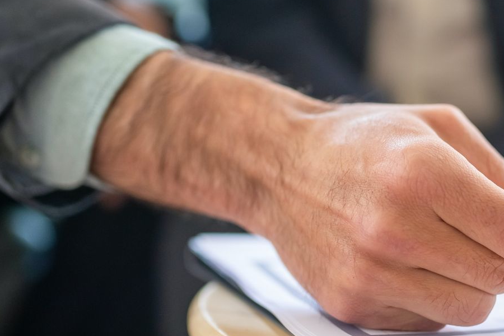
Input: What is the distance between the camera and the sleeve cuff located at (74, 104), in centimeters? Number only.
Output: 52.1
